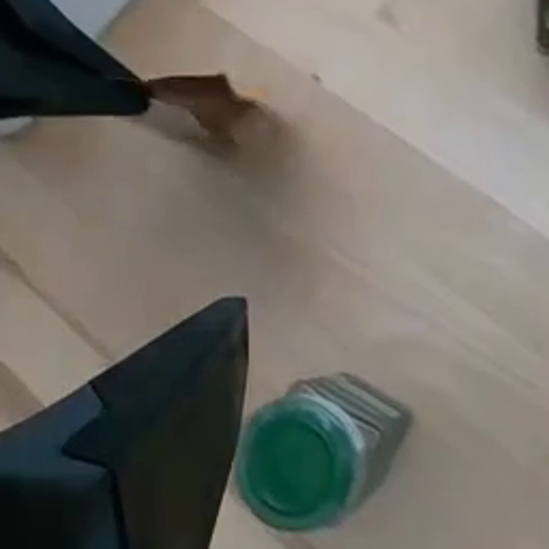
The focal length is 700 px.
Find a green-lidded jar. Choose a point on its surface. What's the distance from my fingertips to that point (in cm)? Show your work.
Where the fingertips would meet: pixel (406, 320), depth ≈ 10.9 cm
Green-lidded jar: pixel (320, 436), depth ≈ 23.6 cm
Ahead = object depth - fingertip depth = 23.6 - 10.9 = 12.7 cm
Right of the fingertips ≈ -1.7 cm
Down from the fingertips ≈ 6.1 cm
Distance = sqrt(ahead^2 + right^2 + down^2) = sqrt(12.7^2 + (-1.7)^2 + 6.1^2) = 14.2 cm
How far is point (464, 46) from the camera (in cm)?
36.0
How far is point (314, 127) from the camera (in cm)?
37.4
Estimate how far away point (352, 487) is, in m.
0.233
